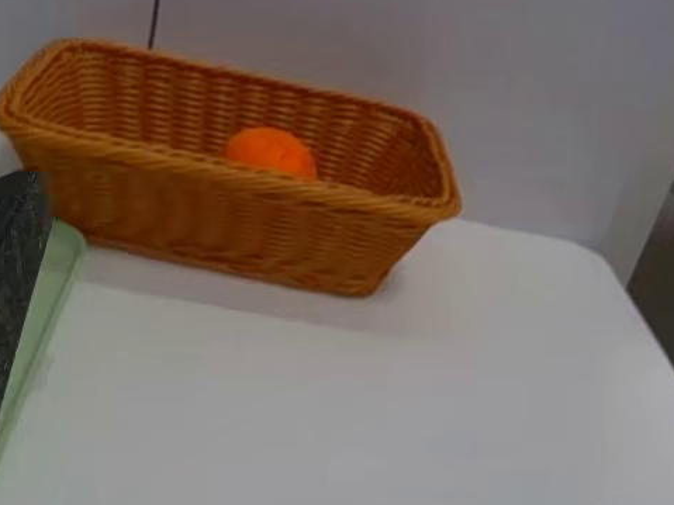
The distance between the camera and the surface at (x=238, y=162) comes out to 537 mm.
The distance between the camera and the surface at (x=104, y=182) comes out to 549 mm.
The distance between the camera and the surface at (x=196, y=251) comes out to 592 mm.
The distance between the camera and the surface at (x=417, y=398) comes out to 529 mm.
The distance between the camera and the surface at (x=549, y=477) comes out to 494 mm.
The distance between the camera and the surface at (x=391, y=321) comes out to 599 mm.
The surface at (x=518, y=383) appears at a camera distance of 570 mm.
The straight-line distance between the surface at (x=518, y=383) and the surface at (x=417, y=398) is 78 mm.
